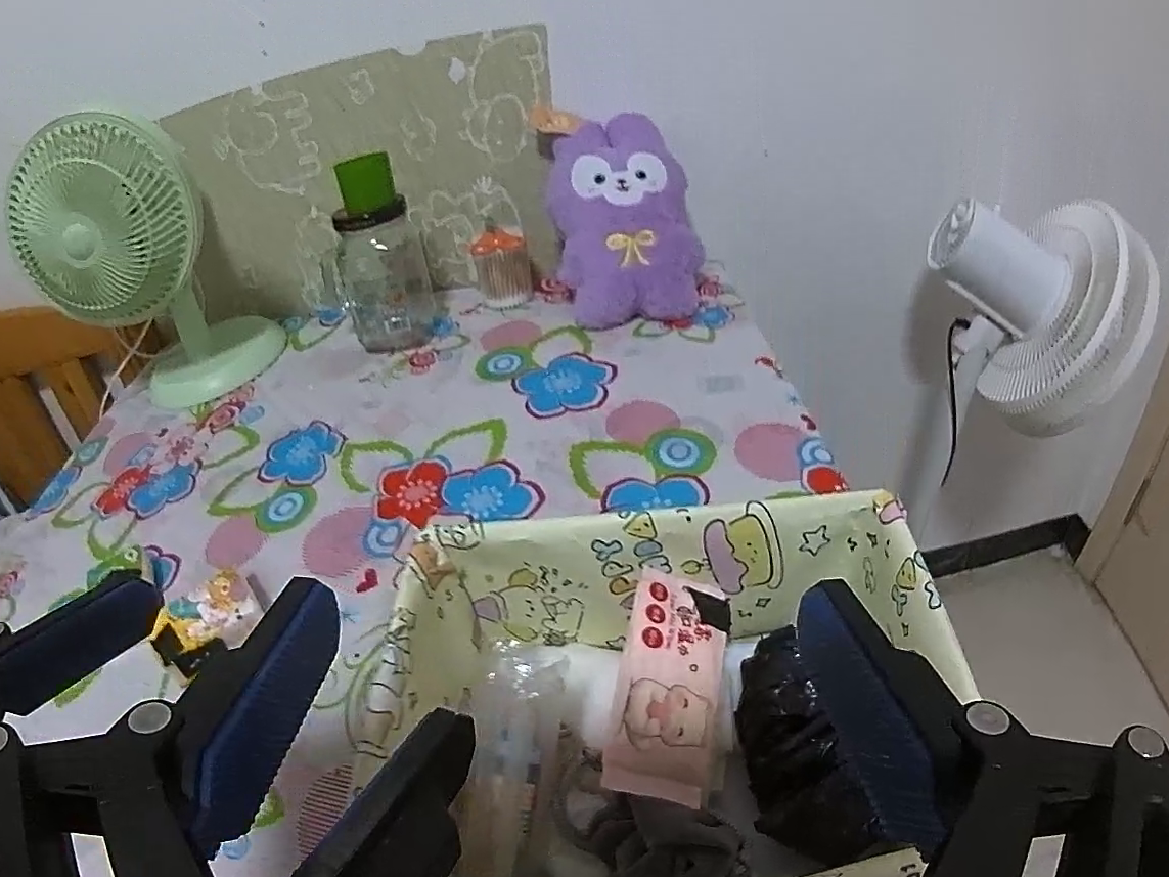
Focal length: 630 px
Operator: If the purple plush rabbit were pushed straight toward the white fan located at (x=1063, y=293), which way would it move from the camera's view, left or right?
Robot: right
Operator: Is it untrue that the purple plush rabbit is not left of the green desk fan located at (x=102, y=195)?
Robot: no
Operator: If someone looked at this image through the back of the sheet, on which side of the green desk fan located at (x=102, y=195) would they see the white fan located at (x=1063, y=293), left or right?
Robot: left
